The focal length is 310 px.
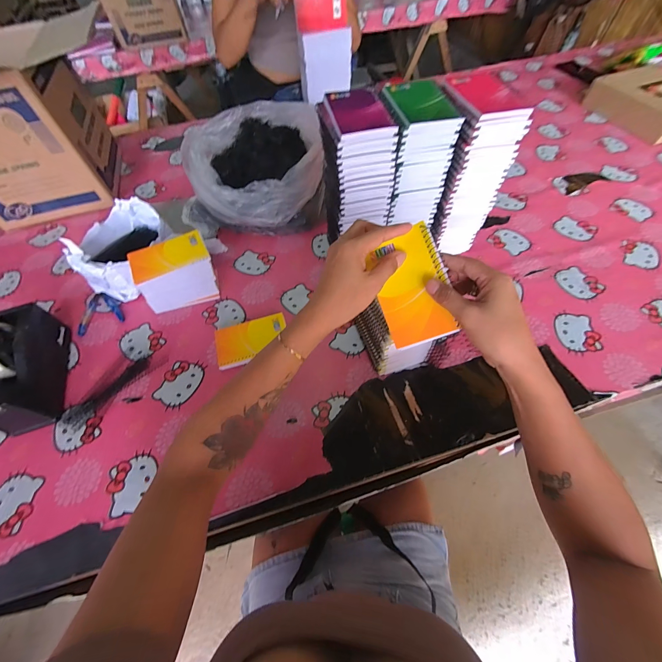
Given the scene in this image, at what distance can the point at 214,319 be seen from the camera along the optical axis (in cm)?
62.3

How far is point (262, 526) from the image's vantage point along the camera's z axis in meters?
0.45

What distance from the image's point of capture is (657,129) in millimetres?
861

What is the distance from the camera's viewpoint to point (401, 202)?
0.55 metres

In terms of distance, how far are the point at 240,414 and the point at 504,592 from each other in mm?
1333

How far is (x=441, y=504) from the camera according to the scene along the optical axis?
3.984ft

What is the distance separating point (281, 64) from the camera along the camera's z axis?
109.0cm

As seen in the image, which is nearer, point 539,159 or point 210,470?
point 210,470

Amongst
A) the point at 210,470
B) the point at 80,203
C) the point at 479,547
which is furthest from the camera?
the point at 479,547

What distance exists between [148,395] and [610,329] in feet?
2.75

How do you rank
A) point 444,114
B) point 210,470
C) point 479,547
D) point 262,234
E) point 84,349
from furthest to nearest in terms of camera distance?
point 479,547 → point 262,234 → point 84,349 → point 444,114 → point 210,470

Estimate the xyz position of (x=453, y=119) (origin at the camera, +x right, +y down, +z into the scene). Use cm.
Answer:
(17.4, -29.9, 43.6)

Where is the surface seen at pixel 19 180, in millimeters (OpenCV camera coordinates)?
(-743, -358, 735)

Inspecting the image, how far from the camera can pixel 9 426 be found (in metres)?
0.51

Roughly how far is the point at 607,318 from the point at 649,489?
1239 mm

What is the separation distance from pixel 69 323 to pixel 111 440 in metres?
0.28

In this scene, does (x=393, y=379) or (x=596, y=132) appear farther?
(x=596, y=132)

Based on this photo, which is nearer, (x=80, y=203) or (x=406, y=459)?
(x=406, y=459)

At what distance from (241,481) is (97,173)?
0.85 metres

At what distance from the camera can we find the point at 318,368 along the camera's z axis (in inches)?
21.71

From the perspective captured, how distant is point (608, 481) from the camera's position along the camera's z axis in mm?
298

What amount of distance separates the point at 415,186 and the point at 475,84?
0.17m

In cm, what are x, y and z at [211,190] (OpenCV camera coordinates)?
(-25.2, -29.7, 65.2)
